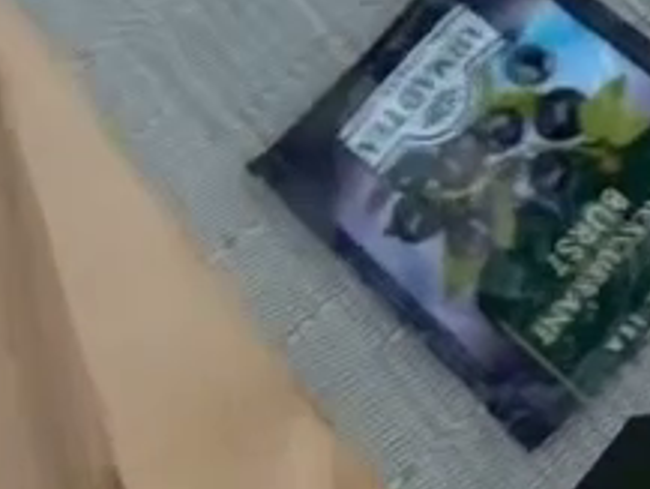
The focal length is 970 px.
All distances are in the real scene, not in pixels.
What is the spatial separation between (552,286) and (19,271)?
0.105 meters

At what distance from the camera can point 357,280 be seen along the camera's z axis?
0.175 meters

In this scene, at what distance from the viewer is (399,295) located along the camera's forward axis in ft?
0.559

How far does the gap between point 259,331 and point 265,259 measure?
13 mm

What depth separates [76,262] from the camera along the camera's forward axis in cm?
20.1

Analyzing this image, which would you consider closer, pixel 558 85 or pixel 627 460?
pixel 627 460

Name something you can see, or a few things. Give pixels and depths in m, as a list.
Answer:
- black sachet (525, 175): 0.166 m

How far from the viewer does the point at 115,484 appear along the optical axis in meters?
0.184

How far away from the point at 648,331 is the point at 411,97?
6.2 centimetres

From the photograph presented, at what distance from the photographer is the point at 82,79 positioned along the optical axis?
0.705 feet

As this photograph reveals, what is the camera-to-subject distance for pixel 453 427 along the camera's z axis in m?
0.159

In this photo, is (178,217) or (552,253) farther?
(178,217)

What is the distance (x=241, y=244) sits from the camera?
187mm

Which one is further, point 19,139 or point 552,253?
point 19,139

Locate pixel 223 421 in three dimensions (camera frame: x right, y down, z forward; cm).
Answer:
(-1.7, 3.1, 17.8)

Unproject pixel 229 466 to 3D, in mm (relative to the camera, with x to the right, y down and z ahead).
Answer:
(-16, 38, 175)

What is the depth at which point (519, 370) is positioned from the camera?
6.17 inches

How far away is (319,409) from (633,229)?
6.2 centimetres
